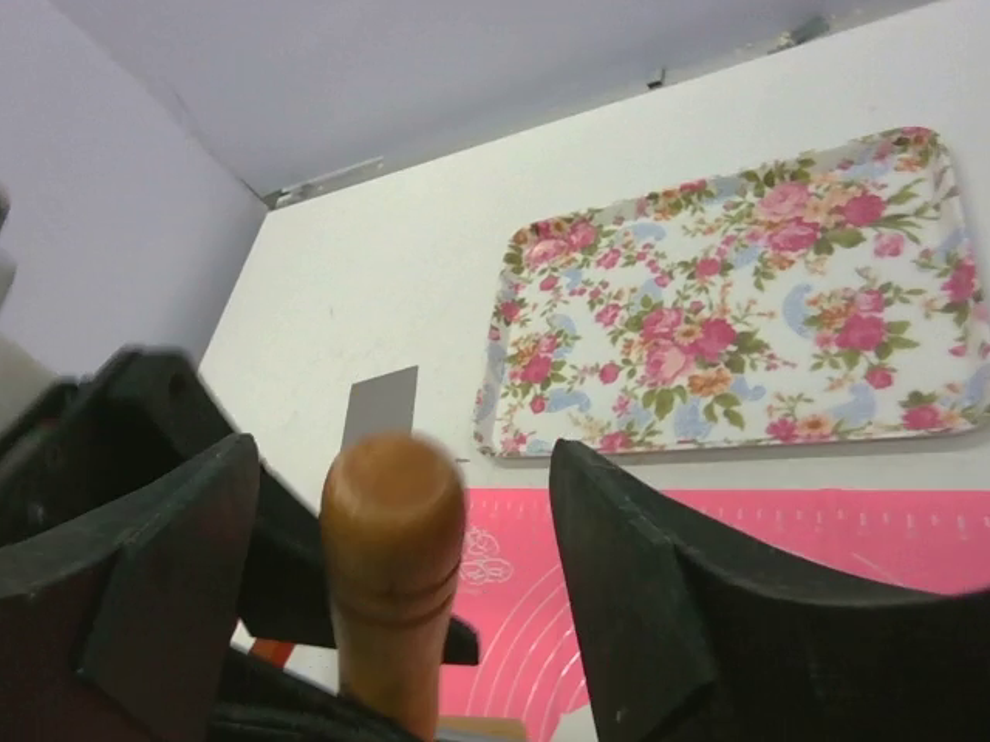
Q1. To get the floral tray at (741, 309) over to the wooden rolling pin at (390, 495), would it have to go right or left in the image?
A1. left

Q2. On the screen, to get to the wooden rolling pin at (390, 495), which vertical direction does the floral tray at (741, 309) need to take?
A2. down

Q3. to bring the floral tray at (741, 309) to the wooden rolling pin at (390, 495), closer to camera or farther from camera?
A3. closer

